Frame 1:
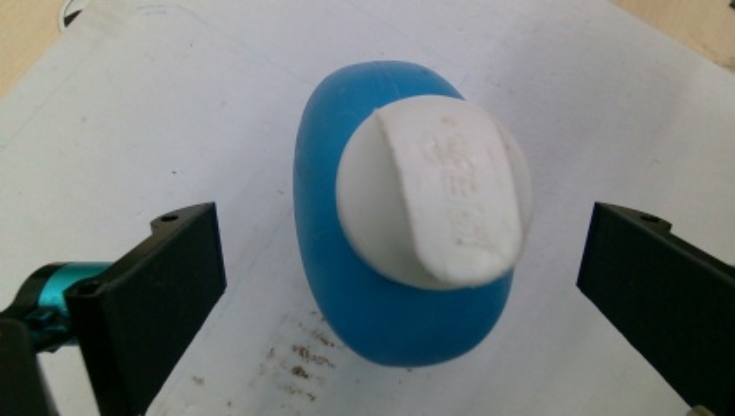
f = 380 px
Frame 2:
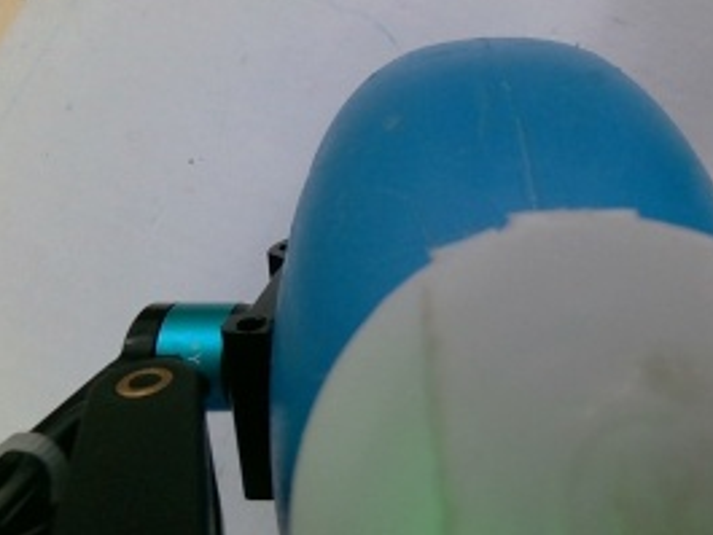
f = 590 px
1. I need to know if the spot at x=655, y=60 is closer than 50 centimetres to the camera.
Yes.
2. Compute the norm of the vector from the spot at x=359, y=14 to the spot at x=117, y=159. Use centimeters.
14.0 centimetres.
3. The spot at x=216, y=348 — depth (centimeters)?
10.1 centimetres.
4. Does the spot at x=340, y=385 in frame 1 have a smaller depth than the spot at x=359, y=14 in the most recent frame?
Yes.
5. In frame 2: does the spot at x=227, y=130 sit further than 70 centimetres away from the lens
No.
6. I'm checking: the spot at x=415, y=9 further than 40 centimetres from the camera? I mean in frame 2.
No.
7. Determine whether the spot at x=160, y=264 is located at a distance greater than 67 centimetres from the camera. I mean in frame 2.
No.
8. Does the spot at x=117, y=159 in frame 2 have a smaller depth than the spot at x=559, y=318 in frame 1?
No.
